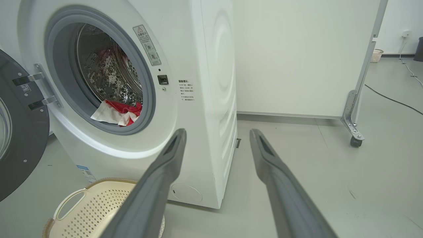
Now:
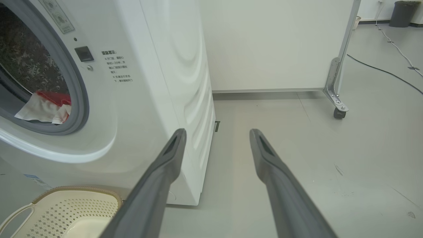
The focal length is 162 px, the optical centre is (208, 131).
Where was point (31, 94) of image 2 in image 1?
[101, 101]
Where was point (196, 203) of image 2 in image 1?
[218, 207]
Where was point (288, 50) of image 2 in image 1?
[308, 81]
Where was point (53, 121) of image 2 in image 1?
[118, 123]
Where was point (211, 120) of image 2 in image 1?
[234, 136]
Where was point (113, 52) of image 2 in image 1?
[186, 81]
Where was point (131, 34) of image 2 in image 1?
[200, 71]
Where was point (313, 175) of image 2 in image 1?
[327, 195]
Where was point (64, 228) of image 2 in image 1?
[103, 215]
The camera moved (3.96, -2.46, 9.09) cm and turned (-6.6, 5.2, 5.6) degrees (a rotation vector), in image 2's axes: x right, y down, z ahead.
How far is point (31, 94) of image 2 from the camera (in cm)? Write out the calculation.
Match in image 1: (101, 101)
Lens distortion: too large to triangulate
Estimated depth ≈ 41.3 cm
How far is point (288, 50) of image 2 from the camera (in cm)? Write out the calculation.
Match in image 1: (308, 81)
Lens distortion: small
With the camera's turn undone = (308, 81) rotated by (6.6, -5.2, -5.6) degrees = (287, 54)
Disparity in y = 54 - 50 = 4 px, too small to triangulate
Estimated depth ≈ 71.7 cm
